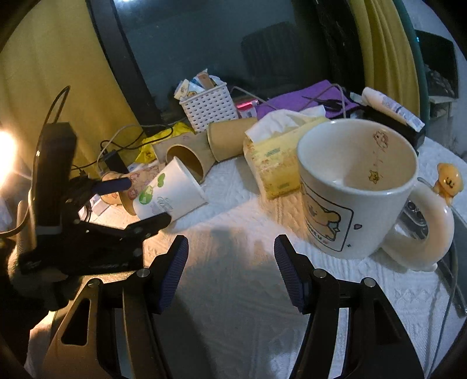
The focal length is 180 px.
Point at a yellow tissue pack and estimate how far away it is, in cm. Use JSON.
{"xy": [271, 159], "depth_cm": 17.8}
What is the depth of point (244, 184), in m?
0.242
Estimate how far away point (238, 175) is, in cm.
26.2
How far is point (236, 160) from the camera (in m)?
0.293
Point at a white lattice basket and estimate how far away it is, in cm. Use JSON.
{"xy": [213, 105], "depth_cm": 32.4}
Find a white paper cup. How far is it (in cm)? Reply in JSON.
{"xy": [174, 192], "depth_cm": 19.7}
